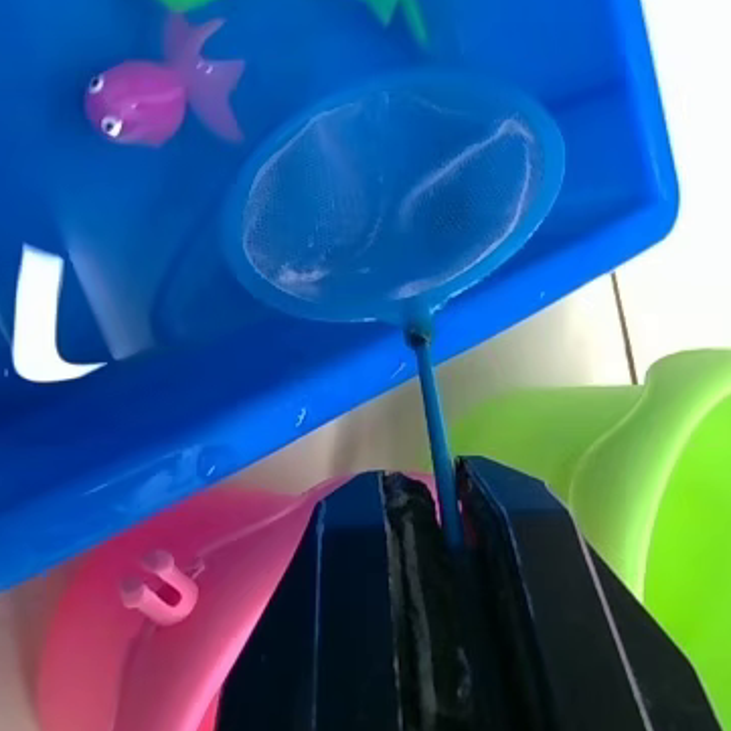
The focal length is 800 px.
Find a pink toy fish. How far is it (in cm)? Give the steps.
Position in the image: (134, 102)
Opposite edges: (165, 27), (165, 140)
Apparent size = 140 - 27 = 113 px
Actual size ≈ 2.7 cm
Depth = focal length · actual size / apparent size = 800 · 2.7 / 113 = 19.1 cm
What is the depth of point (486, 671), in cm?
6.5
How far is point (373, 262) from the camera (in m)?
0.163
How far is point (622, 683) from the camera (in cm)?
6.1
